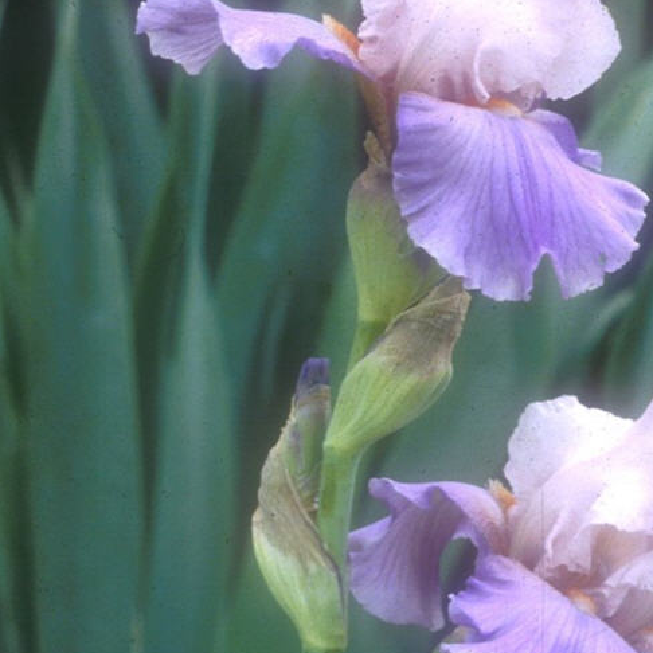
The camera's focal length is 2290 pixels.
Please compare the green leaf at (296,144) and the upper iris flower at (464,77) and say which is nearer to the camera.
The upper iris flower.
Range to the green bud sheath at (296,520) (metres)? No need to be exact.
0.50 metres.
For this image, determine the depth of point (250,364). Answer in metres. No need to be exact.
0.72 metres.
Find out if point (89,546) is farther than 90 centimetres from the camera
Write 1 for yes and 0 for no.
0
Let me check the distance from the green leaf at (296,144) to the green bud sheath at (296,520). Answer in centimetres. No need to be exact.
22 centimetres.
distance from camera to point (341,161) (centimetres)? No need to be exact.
71 centimetres.
